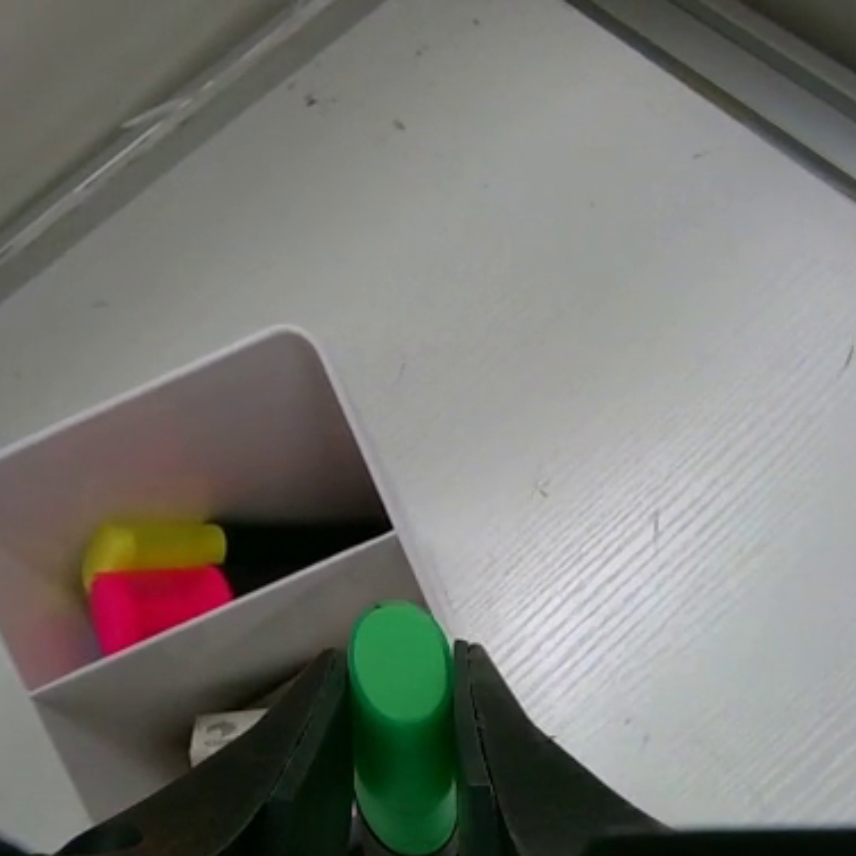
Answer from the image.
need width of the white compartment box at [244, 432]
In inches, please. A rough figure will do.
Approximately 4 inches
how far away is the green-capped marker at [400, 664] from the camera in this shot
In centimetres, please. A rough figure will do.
Approximately 13 centimetres
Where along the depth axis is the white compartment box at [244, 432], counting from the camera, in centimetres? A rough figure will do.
Approximately 23 centimetres
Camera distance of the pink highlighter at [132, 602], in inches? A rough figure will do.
Approximately 9 inches
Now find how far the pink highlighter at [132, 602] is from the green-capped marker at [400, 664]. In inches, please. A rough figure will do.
Approximately 5 inches
